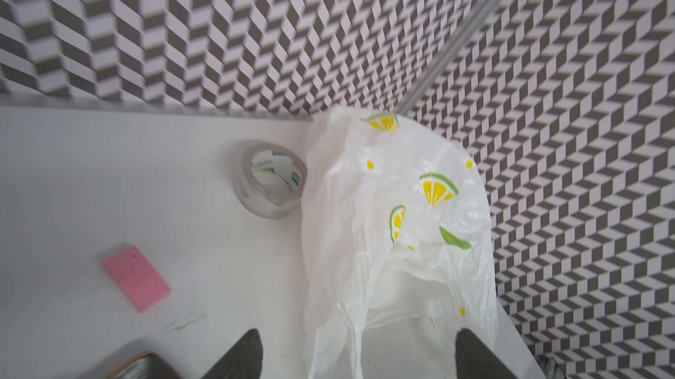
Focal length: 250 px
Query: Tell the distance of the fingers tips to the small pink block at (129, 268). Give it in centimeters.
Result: 27.7 cm
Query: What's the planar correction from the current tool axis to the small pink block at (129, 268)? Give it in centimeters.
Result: left: 22.2 cm and down: 9.0 cm
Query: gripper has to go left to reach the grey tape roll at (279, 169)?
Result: yes
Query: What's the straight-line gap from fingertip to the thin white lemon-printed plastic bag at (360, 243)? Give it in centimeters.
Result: 18.6 cm
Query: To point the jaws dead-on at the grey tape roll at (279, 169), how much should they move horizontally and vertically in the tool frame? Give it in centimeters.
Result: left: 11.0 cm and down: 6.8 cm
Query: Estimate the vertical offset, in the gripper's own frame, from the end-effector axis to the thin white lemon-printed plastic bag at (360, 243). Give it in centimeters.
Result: down: 8.4 cm
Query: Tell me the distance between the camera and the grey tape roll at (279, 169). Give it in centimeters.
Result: 42.1 cm
